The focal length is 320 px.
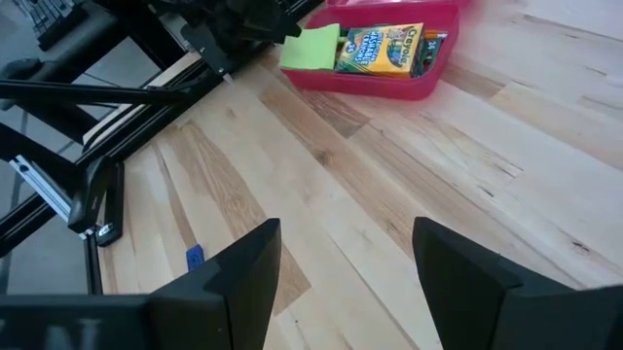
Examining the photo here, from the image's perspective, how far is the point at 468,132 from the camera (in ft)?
1.07

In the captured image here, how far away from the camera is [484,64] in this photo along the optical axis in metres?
0.36

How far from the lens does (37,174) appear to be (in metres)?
0.46

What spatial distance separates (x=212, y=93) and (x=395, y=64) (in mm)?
332

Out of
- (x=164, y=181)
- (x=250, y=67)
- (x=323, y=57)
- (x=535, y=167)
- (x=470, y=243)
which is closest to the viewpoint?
(x=470, y=243)

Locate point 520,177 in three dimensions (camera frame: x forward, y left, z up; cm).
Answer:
(28.4, -18.7, -0.4)

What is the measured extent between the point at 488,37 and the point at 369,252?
0.30 meters

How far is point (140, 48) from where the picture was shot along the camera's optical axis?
92.3 centimetres

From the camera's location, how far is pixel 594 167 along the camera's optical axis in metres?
0.26

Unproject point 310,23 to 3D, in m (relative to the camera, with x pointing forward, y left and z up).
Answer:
(0.486, 0.008, 0.233)

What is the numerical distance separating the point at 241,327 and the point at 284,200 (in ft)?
1.00

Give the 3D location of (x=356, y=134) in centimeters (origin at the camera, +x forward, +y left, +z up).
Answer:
(38.3, -5.1, 4.7)

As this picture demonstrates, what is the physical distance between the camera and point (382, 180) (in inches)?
13.27

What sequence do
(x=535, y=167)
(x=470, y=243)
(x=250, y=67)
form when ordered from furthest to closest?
1. (x=250, y=67)
2. (x=535, y=167)
3. (x=470, y=243)

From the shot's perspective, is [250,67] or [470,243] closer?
[470,243]

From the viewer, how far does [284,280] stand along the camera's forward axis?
0.32m

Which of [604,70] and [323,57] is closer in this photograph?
[604,70]

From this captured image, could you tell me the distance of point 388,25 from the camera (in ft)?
1.43

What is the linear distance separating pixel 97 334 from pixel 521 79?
407mm

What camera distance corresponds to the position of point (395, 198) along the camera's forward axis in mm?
320

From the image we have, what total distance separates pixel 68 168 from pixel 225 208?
1.005 feet

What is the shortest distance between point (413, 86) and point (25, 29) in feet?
4.23

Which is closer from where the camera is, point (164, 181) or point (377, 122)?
point (377, 122)
